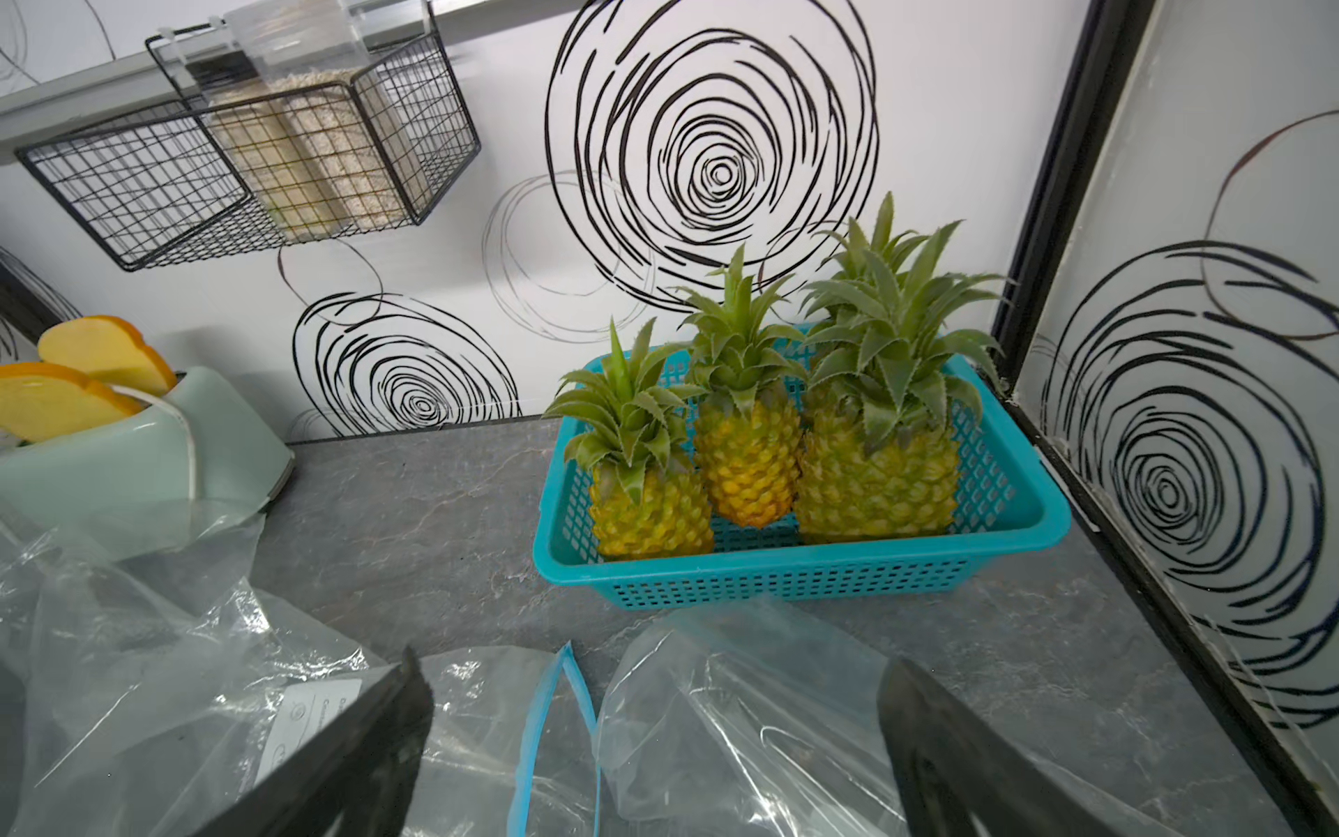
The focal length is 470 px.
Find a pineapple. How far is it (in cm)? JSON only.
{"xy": [746, 440], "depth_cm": 37.0}
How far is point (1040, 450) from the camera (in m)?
0.504
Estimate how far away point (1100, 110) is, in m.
0.387
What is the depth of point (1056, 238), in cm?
45.1
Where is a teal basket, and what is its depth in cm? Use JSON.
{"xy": [1011, 515], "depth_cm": 31.7}
